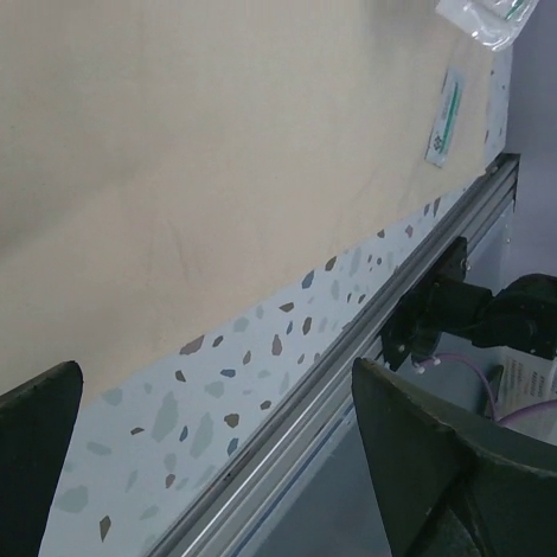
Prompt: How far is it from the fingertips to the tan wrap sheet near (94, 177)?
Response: ~0.121 meters

